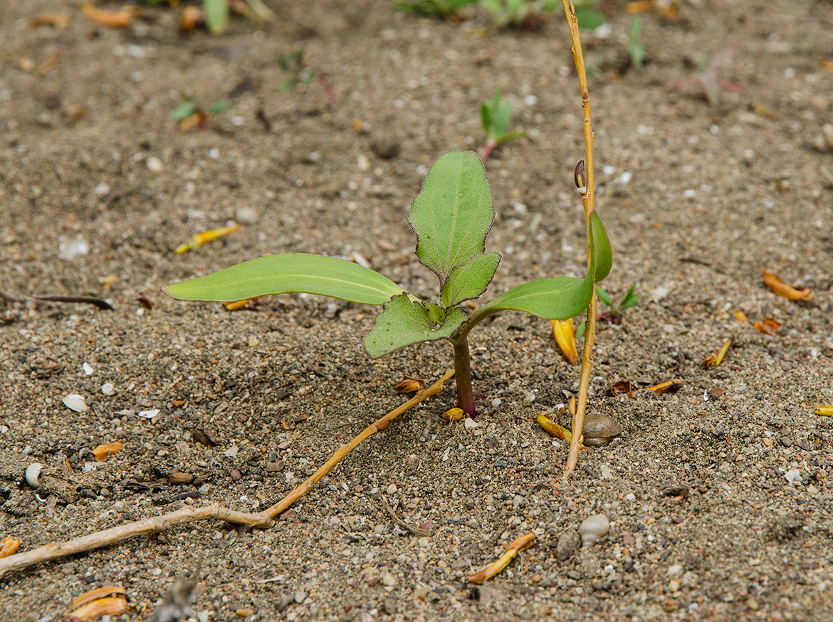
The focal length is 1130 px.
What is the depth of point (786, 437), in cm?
22.8
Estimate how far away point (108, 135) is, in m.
0.338
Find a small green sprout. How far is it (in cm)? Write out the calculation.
Position in the image: (439, 251)
Endpoints: (162, 288), (609, 261)
Size in the image = √((609 - 162)² + (288 - 261)²) = 448 px
Physical size ≈ 8.7 cm
Depth = focal length × physical size / size in the image = 1130 × 8.7 / 448 = 21.9 cm
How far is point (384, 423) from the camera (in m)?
0.238
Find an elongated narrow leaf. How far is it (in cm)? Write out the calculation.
Position in the image: (289, 281)
Endpoints: (162, 288), (400, 288)
Size in the image = 400 - 162 = 238 px
Physical size ≈ 4.6 cm
Depth = focal length × physical size / size in the image = 1130 × 4.6 / 238 = 21.8 cm
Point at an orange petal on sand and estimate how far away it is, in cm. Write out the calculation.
Position in the image: (503, 559)
Endpoints: (469, 582), (534, 534)
Size in the image = √((534 - 469)² + (582 - 534)²) = 81 px
Physical size ≈ 1.5 cm
Depth = focal length × physical size / size in the image = 1130 × 1.5 / 81 = 20.9 cm
